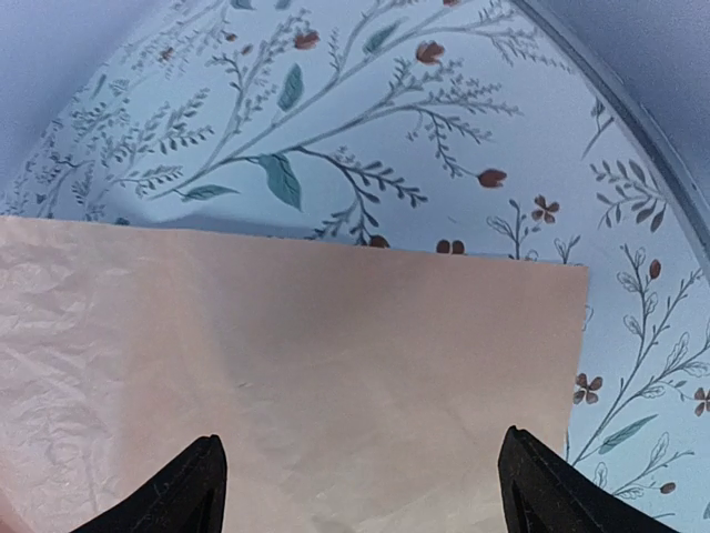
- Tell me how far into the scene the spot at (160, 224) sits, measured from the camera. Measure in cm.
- 20 centimetres
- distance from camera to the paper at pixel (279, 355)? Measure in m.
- 0.17 metres
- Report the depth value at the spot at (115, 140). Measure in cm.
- 23 centimetres
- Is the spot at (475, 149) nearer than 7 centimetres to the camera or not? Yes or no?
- No
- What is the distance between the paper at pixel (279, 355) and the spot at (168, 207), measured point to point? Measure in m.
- 0.11 metres
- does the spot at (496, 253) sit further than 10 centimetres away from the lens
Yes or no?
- Yes
